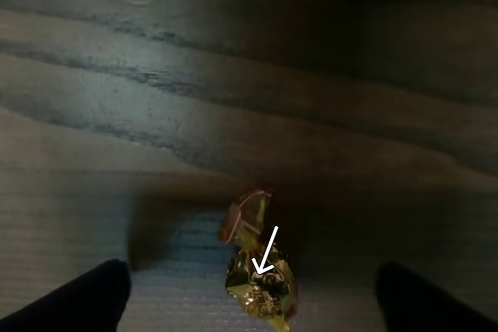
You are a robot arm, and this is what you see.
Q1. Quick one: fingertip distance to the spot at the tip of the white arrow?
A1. 1.3cm.

